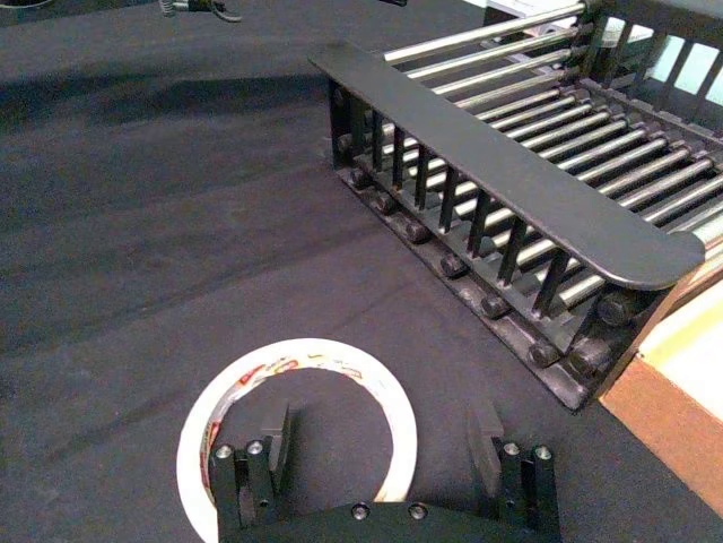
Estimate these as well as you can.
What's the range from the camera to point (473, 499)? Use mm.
about 165 millimetres
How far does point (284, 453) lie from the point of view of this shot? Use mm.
about 159 millimetres
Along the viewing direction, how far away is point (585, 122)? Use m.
about 0.331 metres
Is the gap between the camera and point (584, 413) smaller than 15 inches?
yes
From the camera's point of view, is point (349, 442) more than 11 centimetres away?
yes
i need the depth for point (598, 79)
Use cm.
about 36.8 centimetres
